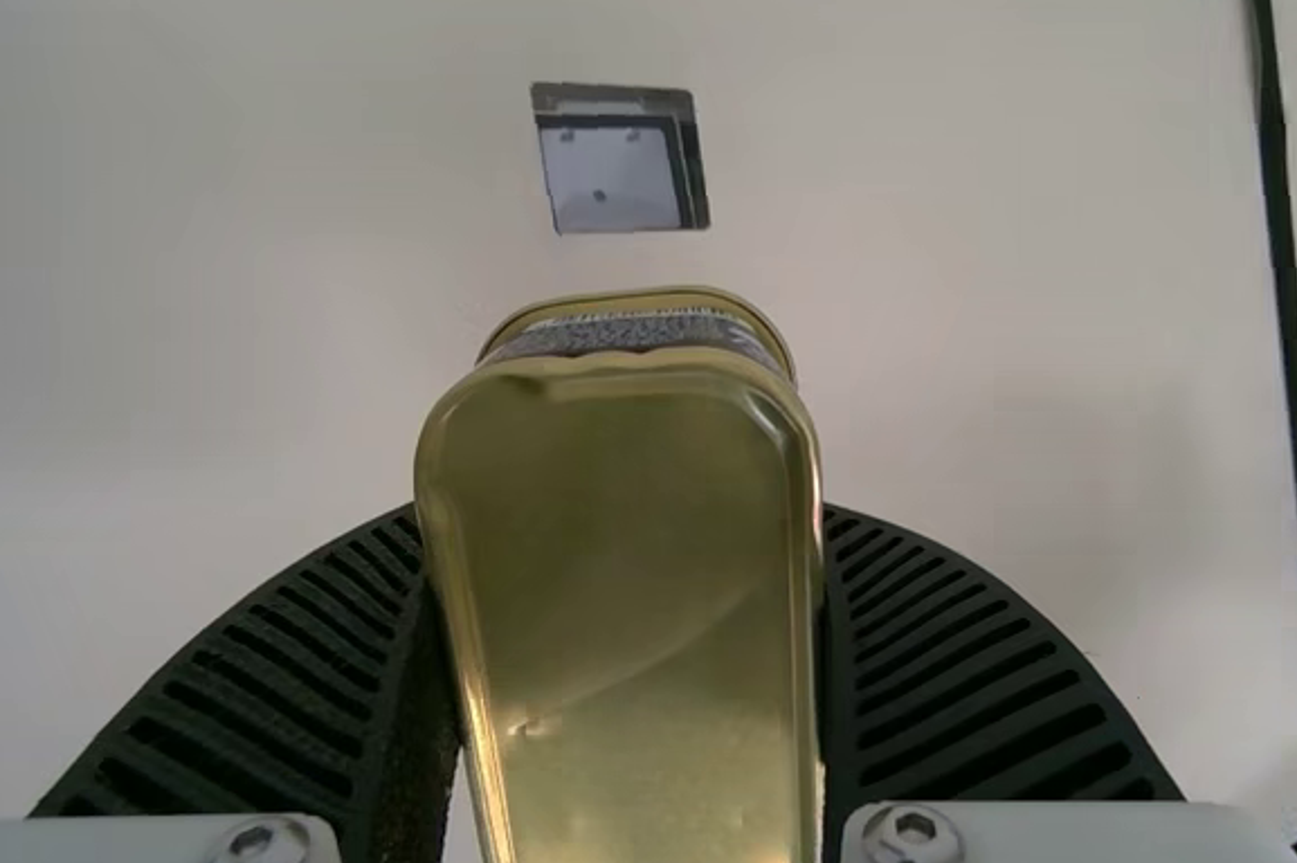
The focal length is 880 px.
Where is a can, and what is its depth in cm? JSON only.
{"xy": [619, 473], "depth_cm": 10.3}
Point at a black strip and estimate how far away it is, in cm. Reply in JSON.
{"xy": [1273, 104], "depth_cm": 48.5}
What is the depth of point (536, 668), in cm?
11.0
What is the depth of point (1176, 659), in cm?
44.6
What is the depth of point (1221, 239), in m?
0.46
